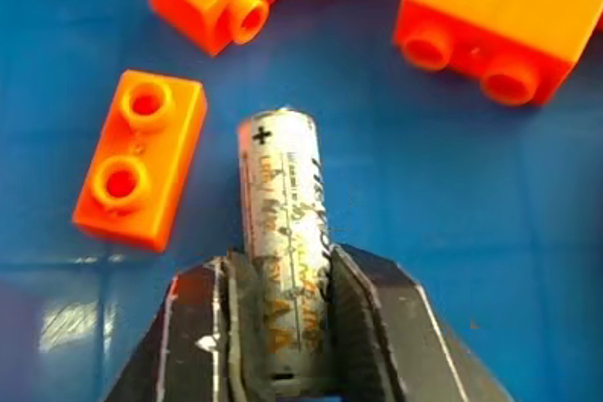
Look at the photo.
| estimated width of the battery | 0.5 inches |
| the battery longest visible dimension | 1.7 inches |
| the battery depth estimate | 3.6 inches |
